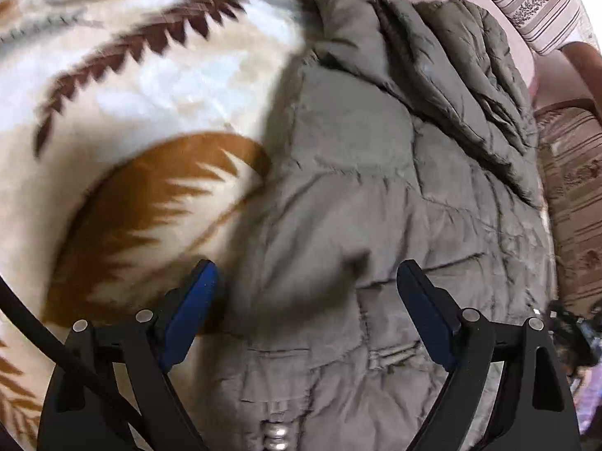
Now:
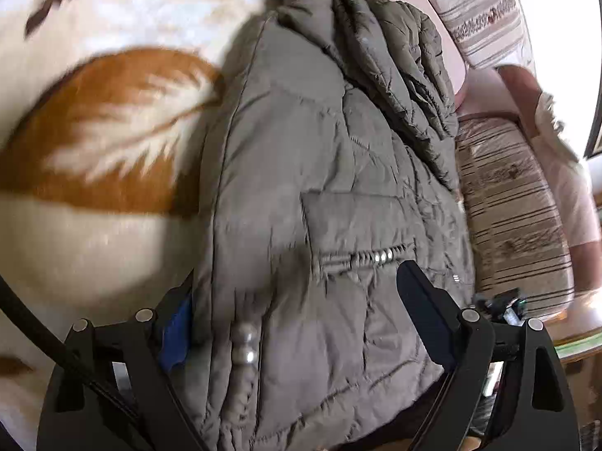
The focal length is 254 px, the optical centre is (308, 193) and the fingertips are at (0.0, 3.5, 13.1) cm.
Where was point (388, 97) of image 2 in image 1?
[463, 129]
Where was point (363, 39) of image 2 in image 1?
[424, 68]
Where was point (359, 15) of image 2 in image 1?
[414, 36]
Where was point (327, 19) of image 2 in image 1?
[377, 49]
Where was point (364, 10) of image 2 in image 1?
[418, 27]
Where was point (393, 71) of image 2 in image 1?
[464, 95]
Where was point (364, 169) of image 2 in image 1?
[440, 232]
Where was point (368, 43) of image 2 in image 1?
[431, 72]
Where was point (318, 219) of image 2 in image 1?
[378, 316]
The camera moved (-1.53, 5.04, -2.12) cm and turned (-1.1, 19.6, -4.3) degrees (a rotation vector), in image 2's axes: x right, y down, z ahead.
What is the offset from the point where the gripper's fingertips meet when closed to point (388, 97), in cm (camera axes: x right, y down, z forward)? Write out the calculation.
Same point in image 1: (463, 129)
Lens distortion: too large to triangulate
Depth by eye ~ 25.6 cm
Right of the camera ~ 8.9 cm
Down from the camera ~ -10.6 cm
From the fingertips = (right, down, depth) - fingertips = (8.9, -10.6, 25.6) - (0.0, 3.5, 13.1) = (8.9, -14.1, 12.5) cm
Would closing now pinch that exact spot? no
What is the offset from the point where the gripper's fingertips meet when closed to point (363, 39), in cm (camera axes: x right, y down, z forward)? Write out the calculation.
Same point in image 1: (424, 68)
Lens distortion: too large to triangulate
Depth by eye ~ 20.2 cm
Right of the camera ~ 5.1 cm
Down from the camera ~ -14.5 cm
From the fingertips = (right, down, depth) - fingertips = (5.1, -14.5, 20.2) - (0.0, 3.5, 13.1) = (5.1, -18.0, 7.1) cm
Would closing now pinch that exact spot? no
